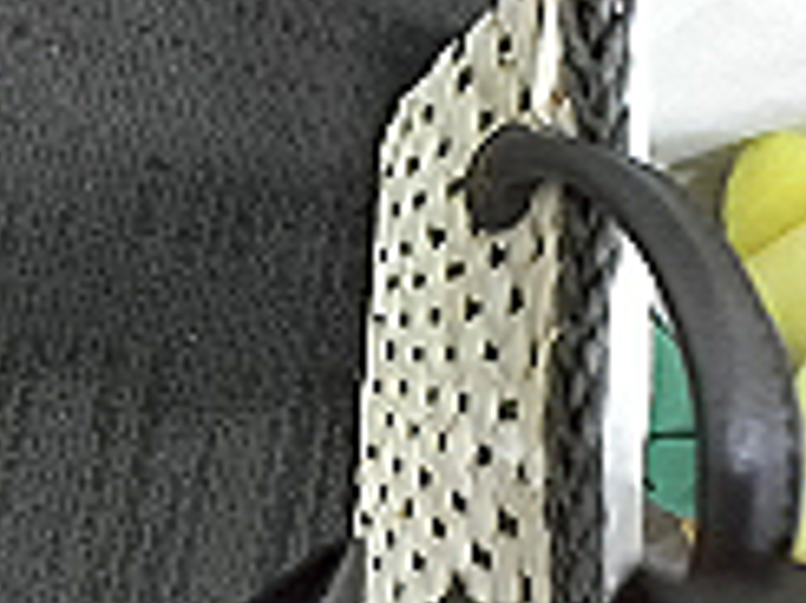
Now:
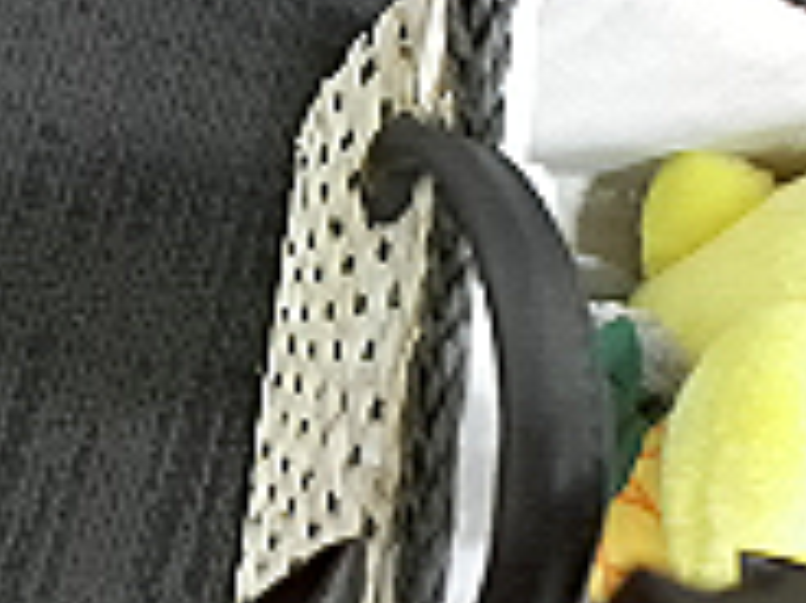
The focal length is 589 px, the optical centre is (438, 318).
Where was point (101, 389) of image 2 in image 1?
[216, 401]
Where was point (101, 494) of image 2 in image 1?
[222, 499]
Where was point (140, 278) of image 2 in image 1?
[244, 294]
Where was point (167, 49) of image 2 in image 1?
[253, 75]
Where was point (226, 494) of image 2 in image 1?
[332, 495]
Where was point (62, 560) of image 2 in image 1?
[192, 562]
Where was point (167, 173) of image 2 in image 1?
[260, 193]
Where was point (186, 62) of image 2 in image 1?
[271, 86]
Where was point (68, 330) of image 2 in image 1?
[184, 347]
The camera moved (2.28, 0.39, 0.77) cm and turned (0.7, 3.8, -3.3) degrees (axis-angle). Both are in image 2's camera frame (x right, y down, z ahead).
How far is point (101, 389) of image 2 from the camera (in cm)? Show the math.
Match in image 1: (216, 401)
Lens distortion: small
Without the rotation = (216, 401) rotated by (-0.7, -3.8, 3.3) degrees = (165, 396)
Shift in x = 165 - 101 = 64 px
Pixels from centre = 165 - 438 = -273 px
Depth = (focal length * move right - pixels from centre * move ahead) / shift = (589 * 2.28 - (-273) * 0.77) / 64 = (1342.92 - (-210.21)) / 64 = 1553.13 / 64 = 24.3 cm
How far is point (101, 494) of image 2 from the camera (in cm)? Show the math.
Match in image 1: (222, 499)
Lens distortion: small
Without the rotation = (222, 499) rotated by (-0.7, -3.8, 3.3) degrees = (165, 498)
Shift in x = 165 - 101 = 64 px
Pixels from centre = 165 - 438 = -273 px
Depth = (focal length * move right - pixels from centre * move ahead) / shift = (589 * 2.28 - (-273) * 0.77) / 64 = (1342.92 - (-210.21)) / 64 = 1553.13 / 64 = 24.3 cm
